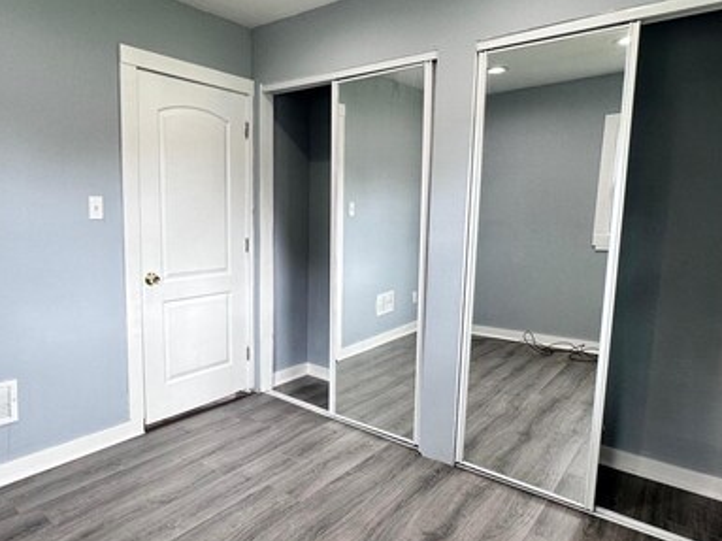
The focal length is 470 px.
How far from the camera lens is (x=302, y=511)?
2075 millimetres

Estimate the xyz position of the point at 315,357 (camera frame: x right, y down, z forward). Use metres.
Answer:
(-0.40, 0.71, 3.85)

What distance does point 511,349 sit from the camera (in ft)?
11.2

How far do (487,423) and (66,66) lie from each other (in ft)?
9.85

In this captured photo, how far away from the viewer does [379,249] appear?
3.68m

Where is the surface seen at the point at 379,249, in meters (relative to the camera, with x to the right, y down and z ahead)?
(0.11, -0.16, 3.68)

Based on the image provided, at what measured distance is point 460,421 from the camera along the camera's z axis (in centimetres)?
253

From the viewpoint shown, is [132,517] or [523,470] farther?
[523,470]

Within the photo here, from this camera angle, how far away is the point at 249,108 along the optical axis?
3.14 metres

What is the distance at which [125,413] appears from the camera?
2.57 metres

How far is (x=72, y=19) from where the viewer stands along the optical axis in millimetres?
2182

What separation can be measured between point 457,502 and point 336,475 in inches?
23.0

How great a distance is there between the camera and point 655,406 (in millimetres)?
2532

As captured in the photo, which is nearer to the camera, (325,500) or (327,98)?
(325,500)

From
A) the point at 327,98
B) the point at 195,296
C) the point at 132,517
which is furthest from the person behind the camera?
the point at 327,98

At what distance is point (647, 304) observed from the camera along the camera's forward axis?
252 cm

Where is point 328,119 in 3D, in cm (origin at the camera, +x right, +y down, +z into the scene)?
(-27, -113, 350)

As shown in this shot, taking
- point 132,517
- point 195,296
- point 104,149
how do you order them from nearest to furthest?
point 132,517, point 104,149, point 195,296

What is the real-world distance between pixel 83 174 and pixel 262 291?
4.68ft

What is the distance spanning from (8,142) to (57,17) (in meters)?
0.66

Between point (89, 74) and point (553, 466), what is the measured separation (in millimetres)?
3102

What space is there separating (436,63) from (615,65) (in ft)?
2.83

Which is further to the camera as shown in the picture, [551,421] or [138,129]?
[551,421]
